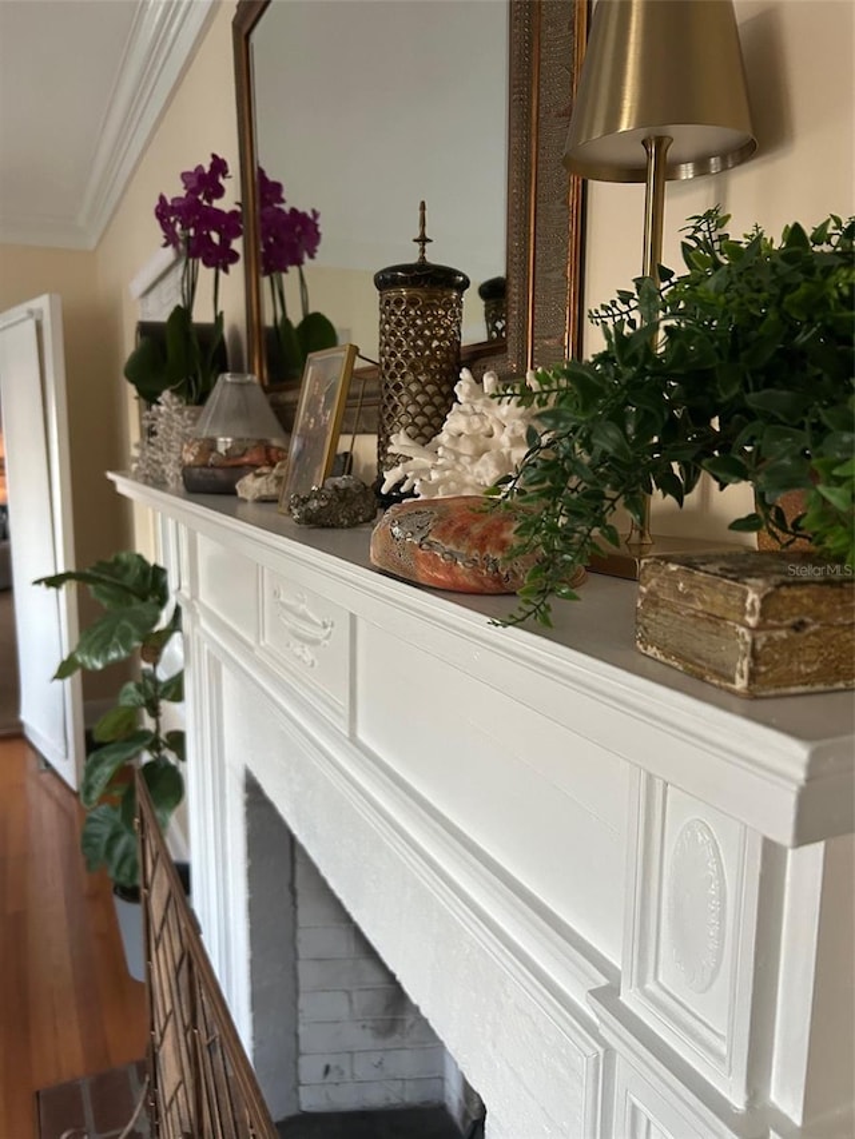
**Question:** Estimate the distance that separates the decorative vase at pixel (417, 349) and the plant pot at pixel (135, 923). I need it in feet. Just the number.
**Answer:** 5.7

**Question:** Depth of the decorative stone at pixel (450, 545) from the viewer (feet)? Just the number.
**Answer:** 3.7

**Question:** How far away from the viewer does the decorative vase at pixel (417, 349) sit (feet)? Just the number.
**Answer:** 4.8

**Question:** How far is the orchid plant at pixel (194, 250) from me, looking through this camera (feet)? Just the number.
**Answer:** 7.1

